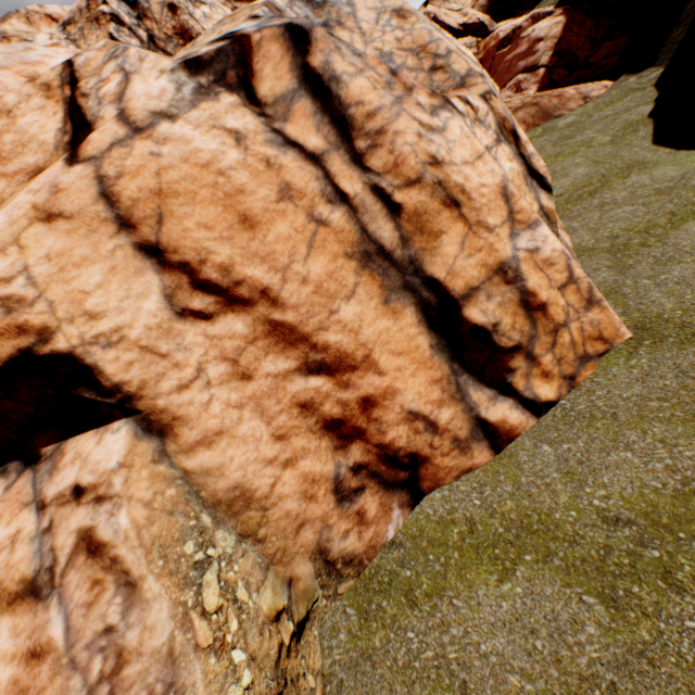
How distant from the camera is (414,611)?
4.57 metres

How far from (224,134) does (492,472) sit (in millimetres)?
6564

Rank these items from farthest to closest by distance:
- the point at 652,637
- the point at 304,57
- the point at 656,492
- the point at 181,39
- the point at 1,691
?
the point at 181,39 → the point at 304,57 → the point at 656,492 → the point at 652,637 → the point at 1,691

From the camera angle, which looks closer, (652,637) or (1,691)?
(1,691)

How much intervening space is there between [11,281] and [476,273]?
626 centimetres

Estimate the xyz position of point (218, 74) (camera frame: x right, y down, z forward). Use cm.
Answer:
(-193, -409, 520)

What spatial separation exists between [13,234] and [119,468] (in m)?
3.17

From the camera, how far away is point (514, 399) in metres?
5.82

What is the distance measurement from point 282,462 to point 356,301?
2.53 m

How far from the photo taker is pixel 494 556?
4742 mm

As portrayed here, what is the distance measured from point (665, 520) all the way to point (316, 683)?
4.78m

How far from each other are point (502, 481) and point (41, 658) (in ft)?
18.4

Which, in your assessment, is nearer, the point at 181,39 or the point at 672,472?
the point at 672,472

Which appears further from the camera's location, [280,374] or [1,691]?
[280,374]

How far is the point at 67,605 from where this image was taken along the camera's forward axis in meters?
3.07

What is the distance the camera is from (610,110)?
1334 centimetres

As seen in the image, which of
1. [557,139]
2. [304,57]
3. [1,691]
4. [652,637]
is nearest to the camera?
[1,691]

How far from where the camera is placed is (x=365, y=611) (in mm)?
4801

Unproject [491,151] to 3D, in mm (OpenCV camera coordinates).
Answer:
(2750, -3746, 6641)

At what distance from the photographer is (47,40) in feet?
114

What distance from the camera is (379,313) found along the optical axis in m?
5.30

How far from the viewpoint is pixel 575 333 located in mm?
6145

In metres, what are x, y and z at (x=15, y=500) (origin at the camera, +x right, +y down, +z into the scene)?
(-3.70, 1.70, 3.88)
